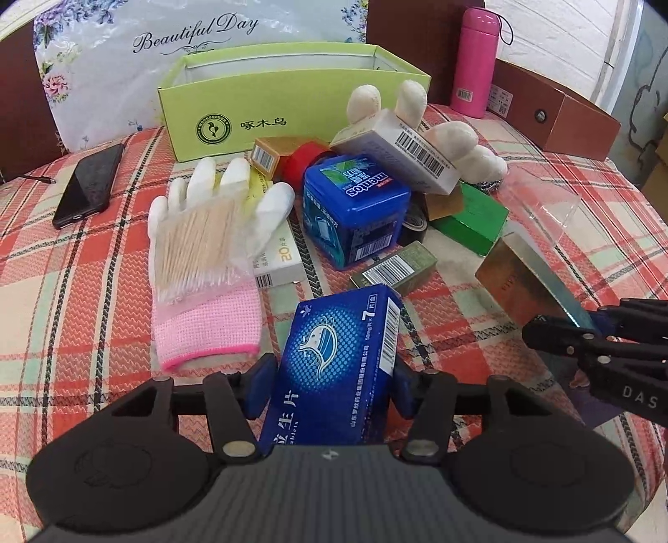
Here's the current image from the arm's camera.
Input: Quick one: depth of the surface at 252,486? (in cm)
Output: 4.8 cm
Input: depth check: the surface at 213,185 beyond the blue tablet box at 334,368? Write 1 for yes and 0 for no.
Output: 1
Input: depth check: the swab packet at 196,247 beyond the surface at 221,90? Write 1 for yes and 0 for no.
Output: 0
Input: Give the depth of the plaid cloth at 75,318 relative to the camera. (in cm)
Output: 17.2 cm
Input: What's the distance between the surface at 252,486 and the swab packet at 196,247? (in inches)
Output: 6.4 in
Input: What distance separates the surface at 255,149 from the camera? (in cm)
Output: 23.5 cm
